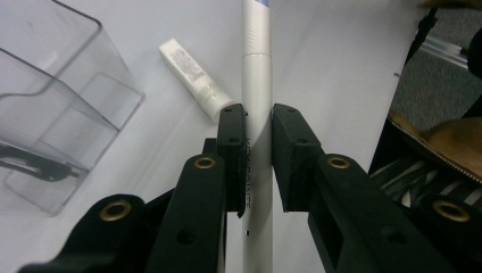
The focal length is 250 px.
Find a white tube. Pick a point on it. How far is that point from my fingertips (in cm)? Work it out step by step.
Where the fingertips would meet: pixel (263, 150), depth: about 11.2 cm
White tube: pixel (212, 97), depth: about 20.4 cm
Forward = object depth - fingertip depth = 20.4 - 11.2 = 9.2 cm
Right of the fingertips: about -3.4 cm
Down from the fingertips: about -3.9 cm
Distance = sqrt(forward^2 + right^2 + down^2) = sqrt(9.2^2 + (-3.4)^2 + (-3.9)^2) = 10.6 cm
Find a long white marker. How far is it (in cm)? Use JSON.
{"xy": [256, 18], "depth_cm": 8.9}
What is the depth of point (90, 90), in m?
0.162
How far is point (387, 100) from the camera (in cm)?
23.4
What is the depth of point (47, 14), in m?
0.164
